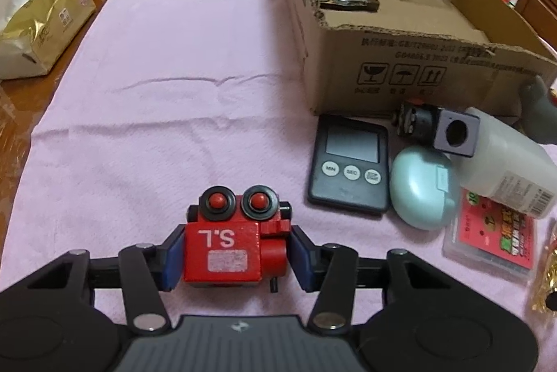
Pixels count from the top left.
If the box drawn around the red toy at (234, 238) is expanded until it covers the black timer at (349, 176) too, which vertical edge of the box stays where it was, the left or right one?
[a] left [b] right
[a] left
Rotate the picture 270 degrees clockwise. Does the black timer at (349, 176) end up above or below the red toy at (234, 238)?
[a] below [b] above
[b] above
